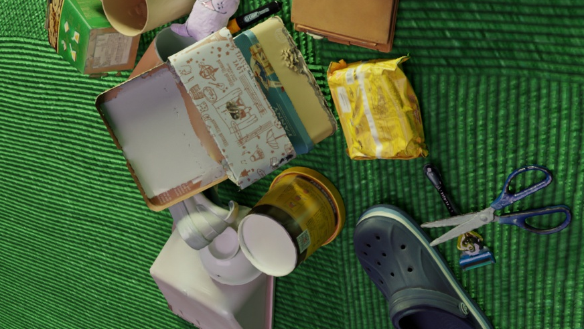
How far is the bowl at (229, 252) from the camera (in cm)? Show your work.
Endpoints: (217, 235), (246, 283)
True size ≈ 8.2 cm
Apparent size = sqrt((246 - 217)^2 + (283 - 235)^2) = 56 px
Focal length ≈ 610 px
Depth = focal length * true size / apparent size = 610 * 8.2 / 56 = 89.3 cm
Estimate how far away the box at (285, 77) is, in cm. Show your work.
Endpoints: (255, 25), (321, 141)
True size ≈ 16.9 cm
Apparent size = sqrt((321 - 255)^2 + (141 - 25)^2) = 133 px
Depth = focal length * true size / apparent size = 610 * 16.9 / 133 = 77.5 cm
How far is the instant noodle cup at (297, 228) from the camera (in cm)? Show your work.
Endpoints: (331, 182), (251, 263)
True size ≈ 15.4 cm
Apparent size = sqrt((331 - 251)^2 + (263 - 182)^2) = 114 px
Depth = focal length * true size / apparent size = 610 * 15.4 / 114 = 82.4 cm
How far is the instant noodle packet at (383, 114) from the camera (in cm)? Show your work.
Endpoints: (366, 61), (387, 159)
True size ≈ 12.0 cm
Apparent size = sqrt((387 - 366)^2 + (159 - 61)^2) = 100 px
Depth = focal length * true size / apparent size = 610 * 12.0 / 100 = 73.2 cm
